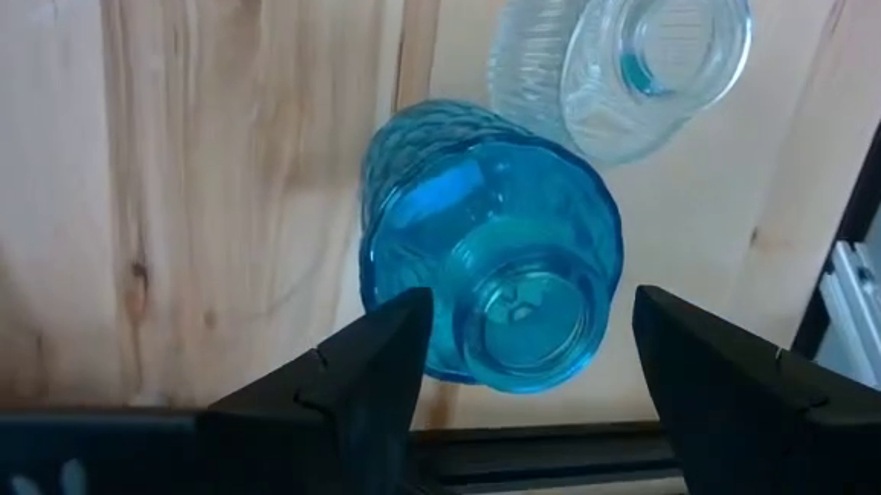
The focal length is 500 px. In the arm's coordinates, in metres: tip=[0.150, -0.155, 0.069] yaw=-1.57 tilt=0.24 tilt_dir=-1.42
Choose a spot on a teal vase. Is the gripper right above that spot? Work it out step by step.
Teal vase: at (492, 268)
Spot straight below the gripper: (537, 310)
Offset right in the image ~ -0.010 m
Offset up in the image ~ 0.012 m
Image right, in the arm's axes = (cos(yaw), sin(yaw)) = (cos(-1.57), sin(-1.57)) = (0.001, -1.000)
Image up, in the arm's axes = (-sin(yaw), cos(yaw)) = (1.000, 0.001)
Move = offset right * image right + offset up * image up = -0.010 * (0.001, -1.000) + 0.012 * (1.000, 0.001) = (0.012, 0.010) m
New position = tip + move = (0.150, -0.155) + (0.012, 0.010) = (0.162, -0.145) m
Length of the move = sqrt(0.012**2 + 0.010**2) = 0.016 m
Lined up (within 0.02 m)? 0.016 < 0.02, so yes
